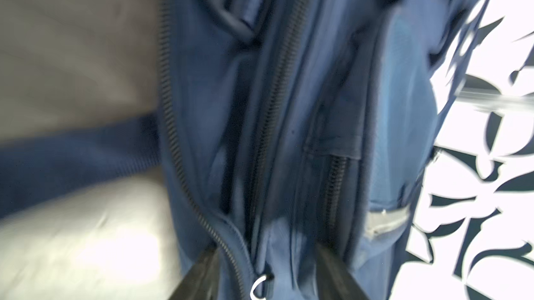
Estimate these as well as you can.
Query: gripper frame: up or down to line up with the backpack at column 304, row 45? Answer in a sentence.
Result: In the gripper frame, the vertical direction toward the backpack at column 304, row 45 is up.
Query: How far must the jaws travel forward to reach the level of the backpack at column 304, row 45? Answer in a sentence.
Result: The along-axis distance from the fingertips to the backpack at column 304, row 45 works out to 0.025 meters.
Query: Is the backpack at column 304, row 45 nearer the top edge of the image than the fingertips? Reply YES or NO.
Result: YES.
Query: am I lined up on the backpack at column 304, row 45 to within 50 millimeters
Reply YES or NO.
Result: NO
